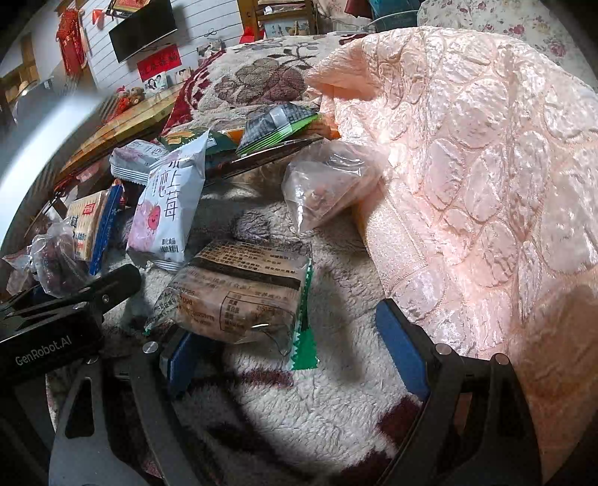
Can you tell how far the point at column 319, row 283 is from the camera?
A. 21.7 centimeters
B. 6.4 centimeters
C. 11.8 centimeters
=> C.
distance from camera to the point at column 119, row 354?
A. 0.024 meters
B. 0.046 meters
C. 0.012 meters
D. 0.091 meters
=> D.
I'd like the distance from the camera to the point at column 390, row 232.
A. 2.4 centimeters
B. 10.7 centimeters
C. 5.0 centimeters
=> B.
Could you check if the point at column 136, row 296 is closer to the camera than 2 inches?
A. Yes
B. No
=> B.
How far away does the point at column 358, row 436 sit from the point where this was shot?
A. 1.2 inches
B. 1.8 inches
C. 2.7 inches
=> C.
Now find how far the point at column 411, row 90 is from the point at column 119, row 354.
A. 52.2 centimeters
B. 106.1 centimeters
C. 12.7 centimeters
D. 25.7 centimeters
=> D.
